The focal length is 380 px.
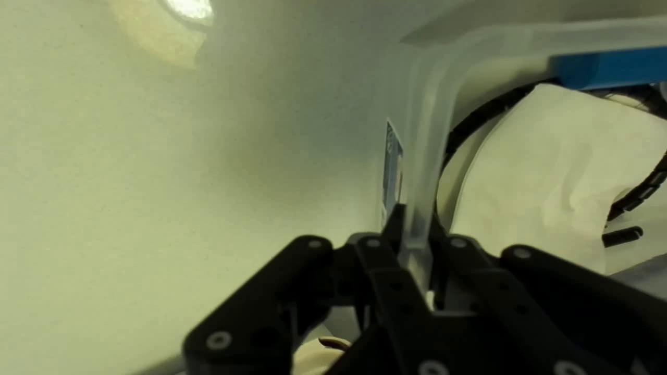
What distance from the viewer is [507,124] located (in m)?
0.227

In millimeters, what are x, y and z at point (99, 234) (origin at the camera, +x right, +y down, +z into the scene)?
(-138, 27, 224)

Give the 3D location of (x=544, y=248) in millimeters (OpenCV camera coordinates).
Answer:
(150, 43, 276)

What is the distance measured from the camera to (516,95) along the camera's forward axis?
0.721 feet

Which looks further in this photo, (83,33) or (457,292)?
(83,33)

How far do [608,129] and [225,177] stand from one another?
23.7 centimetres

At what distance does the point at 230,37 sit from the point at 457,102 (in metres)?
0.130

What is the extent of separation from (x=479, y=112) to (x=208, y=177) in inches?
6.38

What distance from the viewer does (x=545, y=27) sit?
21.2 centimetres

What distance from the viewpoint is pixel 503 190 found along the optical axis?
0.250 m

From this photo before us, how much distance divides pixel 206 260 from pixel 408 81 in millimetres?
171

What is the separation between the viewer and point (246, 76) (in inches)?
7.86

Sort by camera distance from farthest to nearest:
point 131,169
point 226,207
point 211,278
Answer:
point 211,278 > point 226,207 > point 131,169

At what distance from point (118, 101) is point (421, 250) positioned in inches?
6.47

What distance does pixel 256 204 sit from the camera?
0.240 metres

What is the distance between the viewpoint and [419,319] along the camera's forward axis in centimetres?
8.5

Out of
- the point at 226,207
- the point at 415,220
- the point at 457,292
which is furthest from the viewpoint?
the point at 226,207

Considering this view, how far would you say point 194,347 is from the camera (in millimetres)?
81

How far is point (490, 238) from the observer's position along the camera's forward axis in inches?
10.35

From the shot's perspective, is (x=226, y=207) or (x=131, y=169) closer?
(x=131, y=169)

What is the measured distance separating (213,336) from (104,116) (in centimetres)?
15.7

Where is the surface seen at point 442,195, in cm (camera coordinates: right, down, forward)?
(7.0, 0.4, 25.2)

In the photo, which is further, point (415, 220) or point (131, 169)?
point (131, 169)
